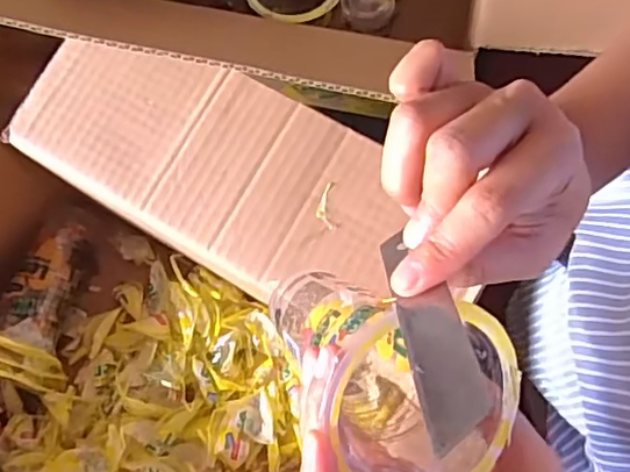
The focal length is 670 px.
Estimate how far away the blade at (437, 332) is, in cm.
20.0
